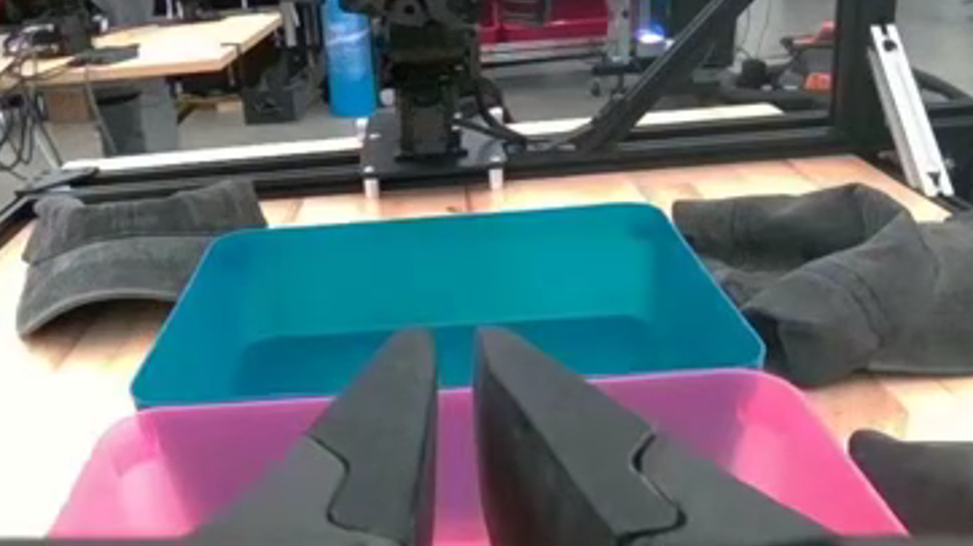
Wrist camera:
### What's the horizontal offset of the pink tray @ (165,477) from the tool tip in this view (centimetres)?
9.6 left

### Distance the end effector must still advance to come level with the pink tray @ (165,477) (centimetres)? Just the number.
19.4

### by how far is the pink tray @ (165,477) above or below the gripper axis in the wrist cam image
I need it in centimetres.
15.9 down

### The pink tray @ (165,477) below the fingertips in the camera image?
yes

